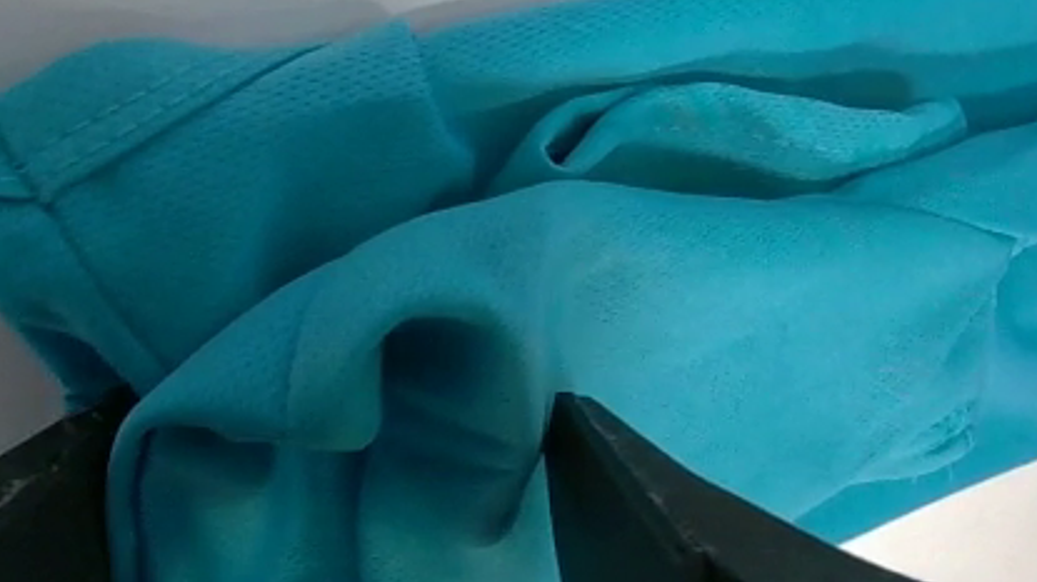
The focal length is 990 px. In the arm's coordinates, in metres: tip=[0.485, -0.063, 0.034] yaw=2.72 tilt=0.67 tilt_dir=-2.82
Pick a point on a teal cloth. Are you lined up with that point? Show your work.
Teal cloth: pixel (835, 211)
Spot straight below the gripper: (349, 411)
Offset right in the picture ≈ 0.085 m
Offset up in the picture ≈ 0.022 m
Picture right, in the arm's axes = (cos(yaw), sin(yaw)) = (cos(2.72), sin(2.72)) = (-0.912, 0.409)
Picture up, in the arm's axes = (-sin(yaw), cos(yaw)) = (-0.409, -0.912)
Move = offset right × picture right + offset up × picture up = 0.085 × (-0.912, 0.409) + 0.022 × (-0.409, -0.912) = (-0.087, 0.015) m
Goal = tip + move = (0.485, -0.063) + (-0.087, 0.015) = (0.398, -0.048) m
Distance to move = √((-0.087)² + 0.015²) = 0.088 m
Lined up (within 0.02 m)? 0.088 ≥ 0.02, so no
